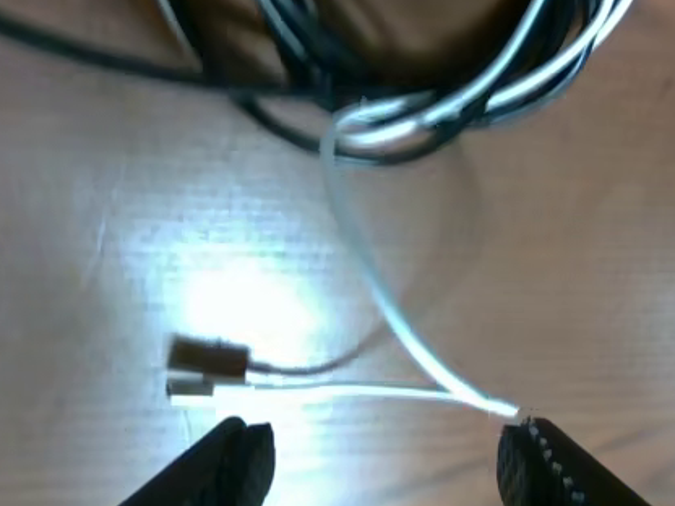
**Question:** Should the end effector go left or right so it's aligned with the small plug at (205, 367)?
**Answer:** Measured against the claw, the small plug at (205, 367) lies left.

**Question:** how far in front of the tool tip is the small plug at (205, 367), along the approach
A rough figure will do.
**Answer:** Projected onto the approach axis, the distance from the fingertips to the small plug at (205, 367) comes to 7 cm.

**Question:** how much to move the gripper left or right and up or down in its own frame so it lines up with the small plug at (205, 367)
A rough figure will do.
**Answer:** The sideways and vertical offset from the gripper's axis to the small plug at (205, 367) is 6 cm left and 4 cm down.

